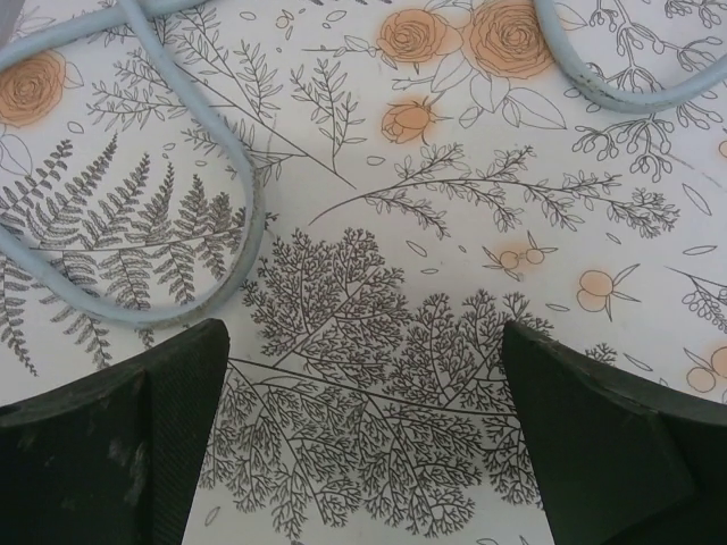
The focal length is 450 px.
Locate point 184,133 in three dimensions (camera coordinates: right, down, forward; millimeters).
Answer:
(-74, -59, 188)

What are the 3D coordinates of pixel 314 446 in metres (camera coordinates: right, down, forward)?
(-0.016, 0.060, 0.155)

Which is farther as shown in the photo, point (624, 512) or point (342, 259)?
point (342, 259)

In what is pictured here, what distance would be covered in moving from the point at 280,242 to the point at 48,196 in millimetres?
107

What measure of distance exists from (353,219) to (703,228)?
12.4 centimetres

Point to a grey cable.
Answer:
(256, 220)

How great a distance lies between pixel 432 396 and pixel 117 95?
0.185 meters

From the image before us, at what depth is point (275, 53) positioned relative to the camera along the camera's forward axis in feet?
0.626

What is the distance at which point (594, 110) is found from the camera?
169mm

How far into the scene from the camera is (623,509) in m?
0.078

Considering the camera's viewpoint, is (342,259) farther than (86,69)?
No

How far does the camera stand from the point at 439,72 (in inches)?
7.08

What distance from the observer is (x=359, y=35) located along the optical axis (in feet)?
0.616

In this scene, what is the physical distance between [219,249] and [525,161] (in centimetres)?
12.2

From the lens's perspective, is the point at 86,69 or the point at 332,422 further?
the point at 86,69

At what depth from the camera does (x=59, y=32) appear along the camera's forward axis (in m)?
0.203

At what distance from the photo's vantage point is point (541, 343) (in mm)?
117

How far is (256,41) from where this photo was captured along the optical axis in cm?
19.3
